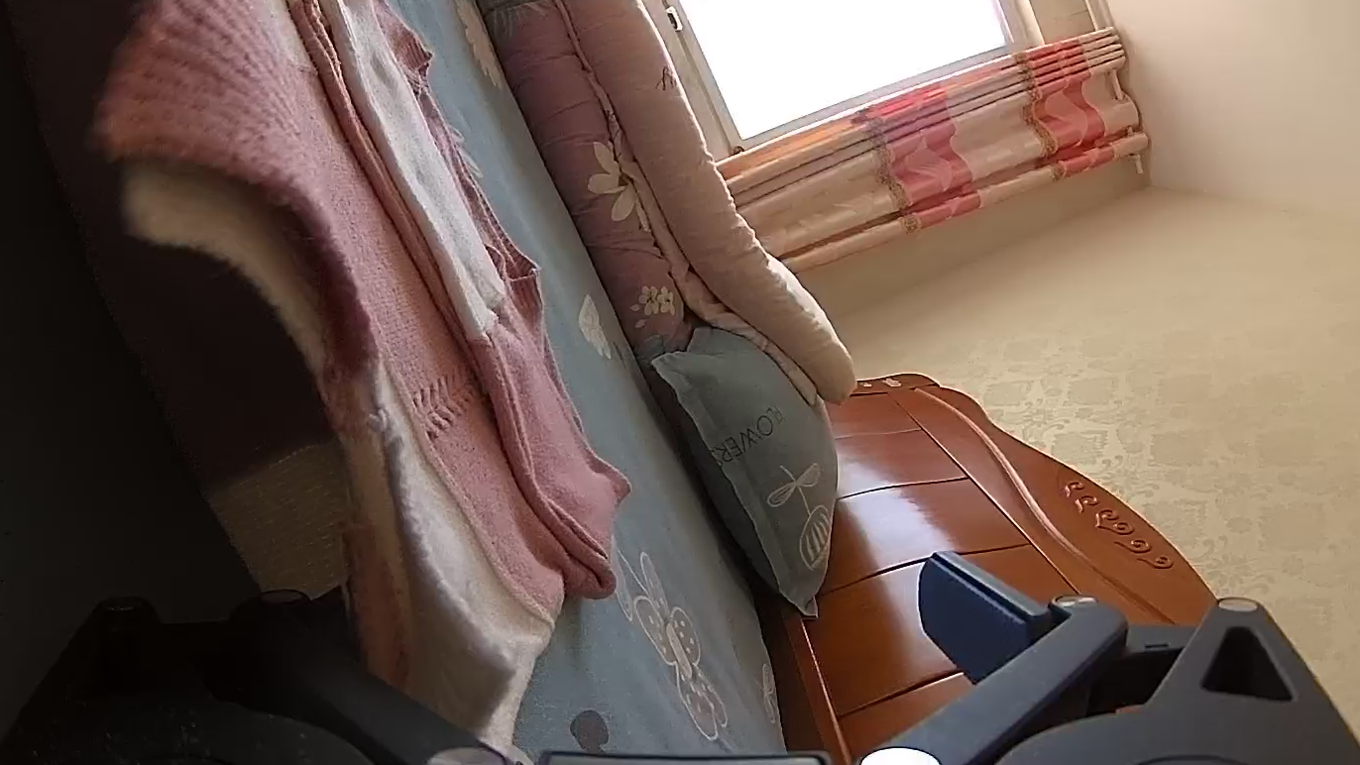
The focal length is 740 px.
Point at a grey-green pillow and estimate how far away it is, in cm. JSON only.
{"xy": [762, 452], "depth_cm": 99.7}
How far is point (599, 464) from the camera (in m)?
0.510
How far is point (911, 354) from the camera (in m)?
2.208
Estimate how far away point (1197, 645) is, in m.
0.067
